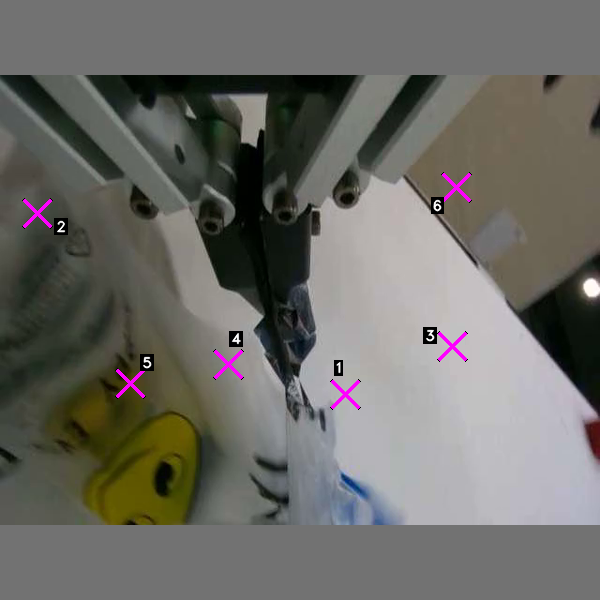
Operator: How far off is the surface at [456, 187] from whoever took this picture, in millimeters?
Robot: 2070 millimetres.
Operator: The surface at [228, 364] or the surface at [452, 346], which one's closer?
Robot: The surface at [228, 364].
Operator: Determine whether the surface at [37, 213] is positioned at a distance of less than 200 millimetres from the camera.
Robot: No.
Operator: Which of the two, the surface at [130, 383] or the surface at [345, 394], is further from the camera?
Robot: The surface at [345, 394].
